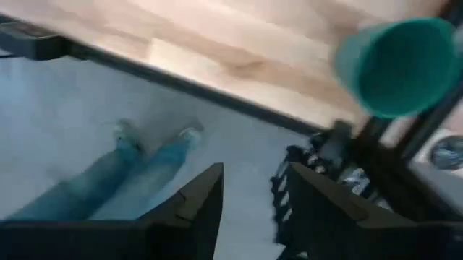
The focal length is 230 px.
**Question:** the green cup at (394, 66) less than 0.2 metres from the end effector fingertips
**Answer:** No.

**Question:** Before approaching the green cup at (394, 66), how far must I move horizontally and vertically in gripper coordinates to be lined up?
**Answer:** 0.177 metres to the right and 0.032 metres up.

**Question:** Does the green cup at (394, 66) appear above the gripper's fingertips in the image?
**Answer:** Yes.

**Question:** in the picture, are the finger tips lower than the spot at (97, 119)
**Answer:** Yes.

